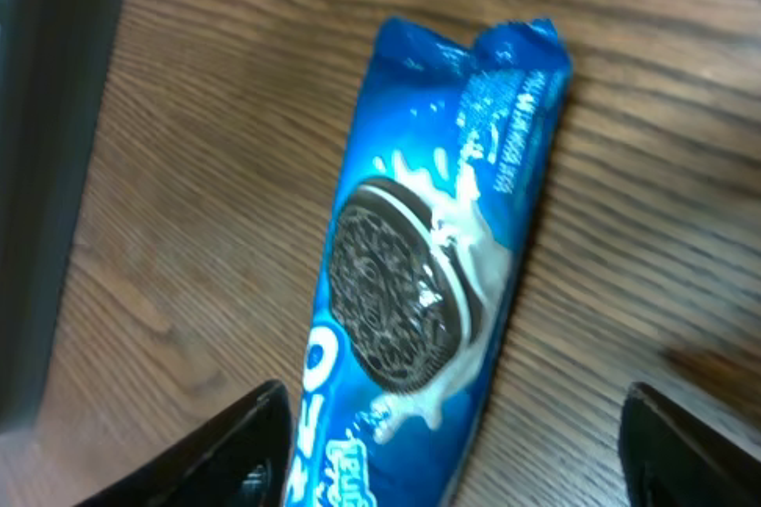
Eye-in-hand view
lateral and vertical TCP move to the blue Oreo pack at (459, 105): 0.1 in right, 1.9 in up
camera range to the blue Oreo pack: 4.4 in
